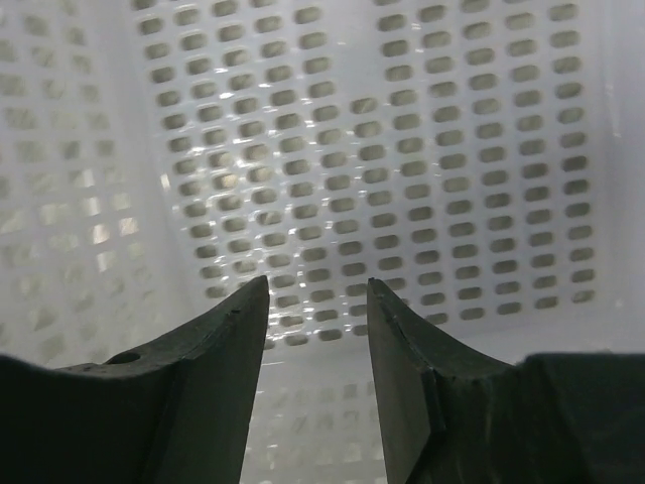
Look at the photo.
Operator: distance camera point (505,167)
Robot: Around 167 mm.
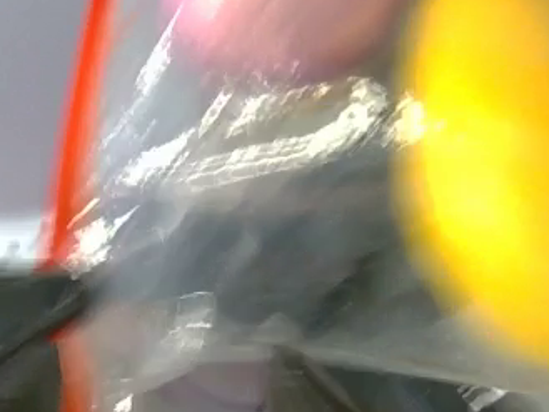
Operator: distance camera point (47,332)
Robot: Around 172 mm.
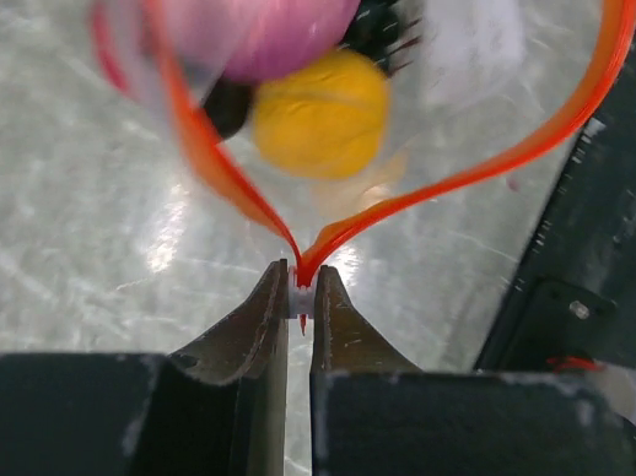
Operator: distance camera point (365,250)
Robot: Around 345 mm.
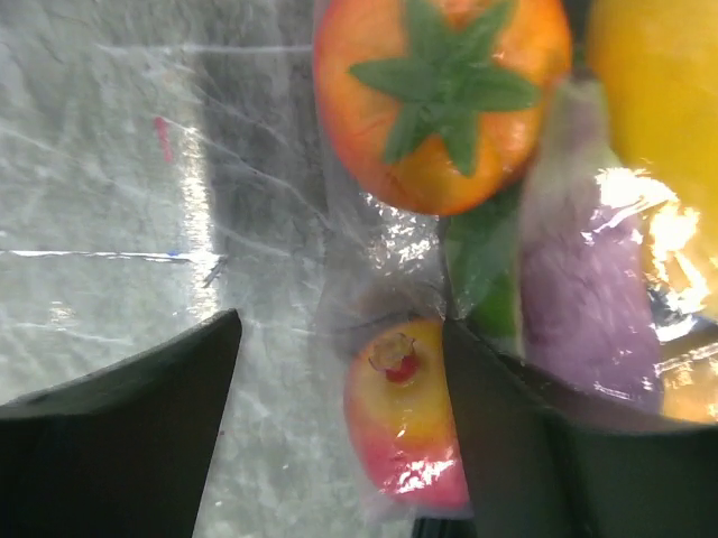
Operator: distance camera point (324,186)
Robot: Around 181 mm.
